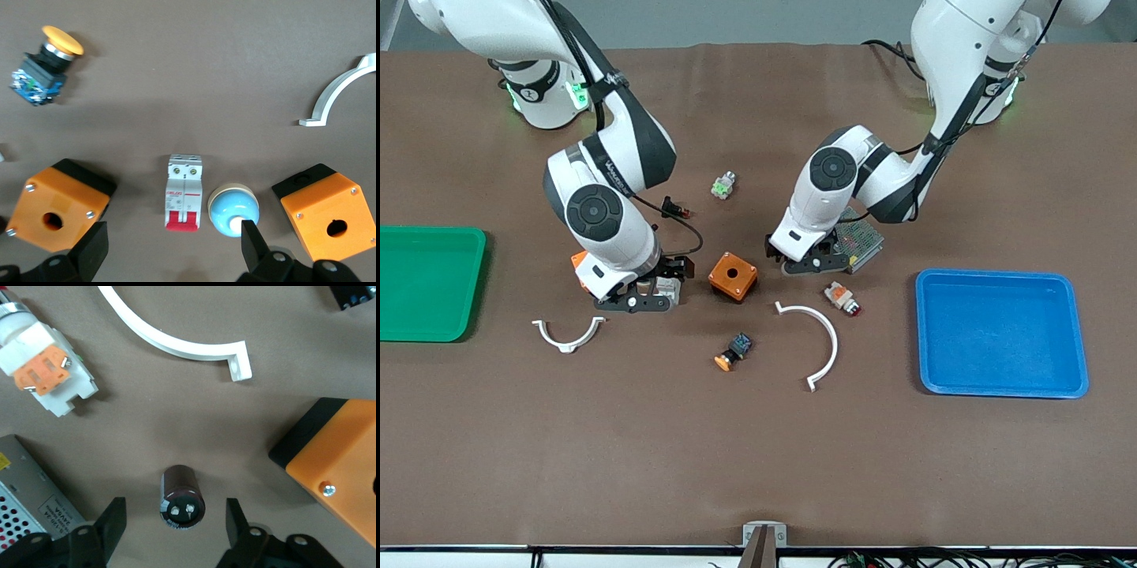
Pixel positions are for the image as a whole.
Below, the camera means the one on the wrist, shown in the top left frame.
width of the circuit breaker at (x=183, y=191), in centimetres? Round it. ~4 cm.
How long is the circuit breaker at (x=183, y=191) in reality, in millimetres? ~82 mm.
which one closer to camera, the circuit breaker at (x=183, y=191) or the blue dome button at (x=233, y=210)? The circuit breaker.
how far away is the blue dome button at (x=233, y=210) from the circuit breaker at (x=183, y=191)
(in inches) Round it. ~3 in.
